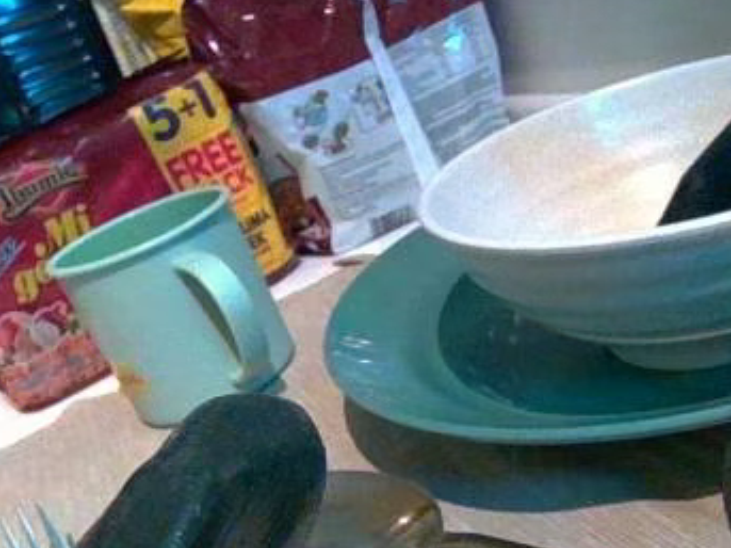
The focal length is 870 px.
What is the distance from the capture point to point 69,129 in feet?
1.533

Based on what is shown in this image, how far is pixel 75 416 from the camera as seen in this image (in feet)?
1.408

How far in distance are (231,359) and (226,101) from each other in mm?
187

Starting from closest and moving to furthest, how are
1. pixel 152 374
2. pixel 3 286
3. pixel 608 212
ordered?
pixel 608 212
pixel 152 374
pixel 3 286

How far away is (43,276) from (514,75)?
0.975ft

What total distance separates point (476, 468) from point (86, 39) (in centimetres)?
49.5

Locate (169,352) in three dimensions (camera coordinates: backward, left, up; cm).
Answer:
(-35.7, 7.8, -3.2)

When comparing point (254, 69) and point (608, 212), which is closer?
point (608, 212)

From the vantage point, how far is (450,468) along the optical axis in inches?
10.35

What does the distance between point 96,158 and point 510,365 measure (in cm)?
26.3

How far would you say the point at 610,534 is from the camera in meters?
0.210

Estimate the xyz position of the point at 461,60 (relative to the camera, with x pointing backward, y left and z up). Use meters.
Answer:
(-0.514, -0.056, 0.122)

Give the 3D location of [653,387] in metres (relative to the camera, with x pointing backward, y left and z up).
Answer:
(-0.246, -0.084, -0.033)

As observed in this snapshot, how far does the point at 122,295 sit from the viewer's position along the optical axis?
34.9cm

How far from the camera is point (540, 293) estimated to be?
22.2 cm

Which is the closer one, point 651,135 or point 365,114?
point 651,135

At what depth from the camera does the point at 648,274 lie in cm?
19.7

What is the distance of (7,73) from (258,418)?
0.593 meters

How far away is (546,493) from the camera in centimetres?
23.5

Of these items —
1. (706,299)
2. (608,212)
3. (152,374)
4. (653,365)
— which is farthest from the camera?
(152,374)

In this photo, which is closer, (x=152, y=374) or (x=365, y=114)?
(x=152, y=374)

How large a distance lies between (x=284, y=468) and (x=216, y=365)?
277mm

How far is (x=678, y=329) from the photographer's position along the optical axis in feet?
0.705
